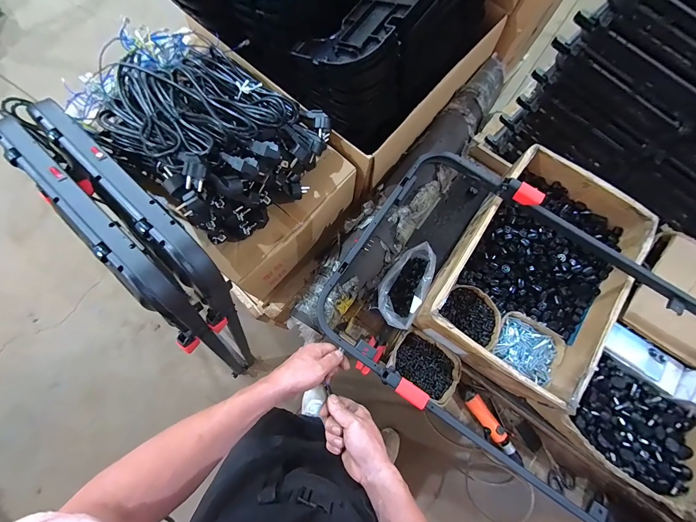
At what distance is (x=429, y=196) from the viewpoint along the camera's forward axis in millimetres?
708

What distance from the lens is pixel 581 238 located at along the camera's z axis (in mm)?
779

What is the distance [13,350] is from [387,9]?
201.6 cm

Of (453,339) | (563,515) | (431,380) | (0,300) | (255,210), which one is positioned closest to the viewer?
(255,210)

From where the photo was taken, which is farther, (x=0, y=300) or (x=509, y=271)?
(x=0, y=300)

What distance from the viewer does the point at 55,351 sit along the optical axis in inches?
56.08

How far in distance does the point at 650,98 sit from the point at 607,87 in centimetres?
14.4

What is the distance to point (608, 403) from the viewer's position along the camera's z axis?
2.356 ft

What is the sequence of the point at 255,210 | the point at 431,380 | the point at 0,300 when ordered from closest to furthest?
the point at 255,210 < the point at 431,380 < the point at 0,300

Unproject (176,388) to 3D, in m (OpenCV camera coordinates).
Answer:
(-0.792, 0.592, 1.398)

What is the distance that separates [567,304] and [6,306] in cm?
223.8

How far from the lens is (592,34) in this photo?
1017 millimetres

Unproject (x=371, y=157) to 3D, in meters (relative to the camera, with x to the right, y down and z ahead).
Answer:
(0.047, -0.209, 0.609)

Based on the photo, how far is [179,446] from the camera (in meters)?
0.41

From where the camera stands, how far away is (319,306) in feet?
1.95

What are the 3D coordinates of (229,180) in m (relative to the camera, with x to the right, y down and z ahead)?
(-0.182, -0.124, 0.465)

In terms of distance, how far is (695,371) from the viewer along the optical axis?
28.90 inches

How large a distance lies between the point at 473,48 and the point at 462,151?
227mm

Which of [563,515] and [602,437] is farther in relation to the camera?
[563,515]

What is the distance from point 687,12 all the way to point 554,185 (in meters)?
0.67

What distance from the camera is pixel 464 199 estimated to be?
0.91 metres

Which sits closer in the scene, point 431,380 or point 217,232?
point 217,232

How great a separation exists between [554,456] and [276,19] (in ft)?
3.90
